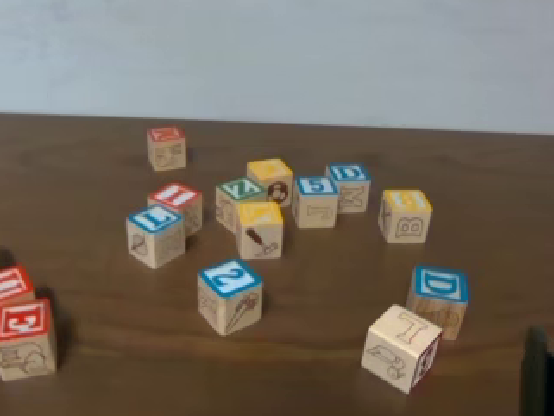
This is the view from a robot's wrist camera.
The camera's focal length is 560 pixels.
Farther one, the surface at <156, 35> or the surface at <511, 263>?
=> It's the surface at <156, 35>.
